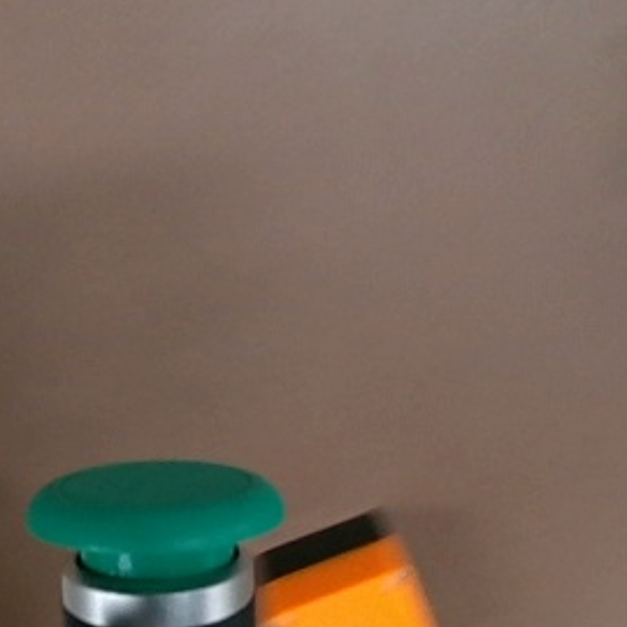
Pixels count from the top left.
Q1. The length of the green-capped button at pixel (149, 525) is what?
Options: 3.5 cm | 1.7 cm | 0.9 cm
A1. 3.5 cm

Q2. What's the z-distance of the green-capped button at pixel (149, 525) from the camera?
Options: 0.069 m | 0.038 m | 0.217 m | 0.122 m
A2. 0.122 m

